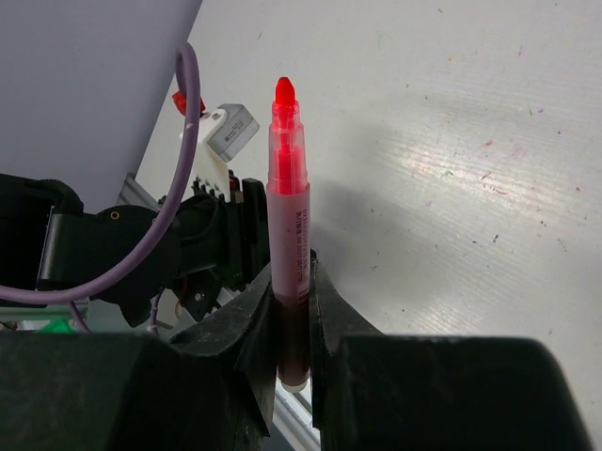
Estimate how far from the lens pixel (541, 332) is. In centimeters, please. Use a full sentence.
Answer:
Pixel (541, 332) lies at roughly 25.7 cm from the camera.
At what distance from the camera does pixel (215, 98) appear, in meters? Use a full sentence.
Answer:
The distance between the lens and pixel (215, 98) is 0.583 m.
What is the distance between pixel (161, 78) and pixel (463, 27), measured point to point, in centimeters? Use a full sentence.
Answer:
Taking depth into account, pixel (161, 78) and pixel (463, 27) are 57.7 cm apart.
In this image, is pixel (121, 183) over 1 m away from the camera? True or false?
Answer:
False
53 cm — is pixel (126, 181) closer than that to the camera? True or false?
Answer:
False
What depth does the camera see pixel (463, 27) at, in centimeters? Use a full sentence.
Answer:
The z-distance from the camera to pixel (463, 27) is 33.4 cm.
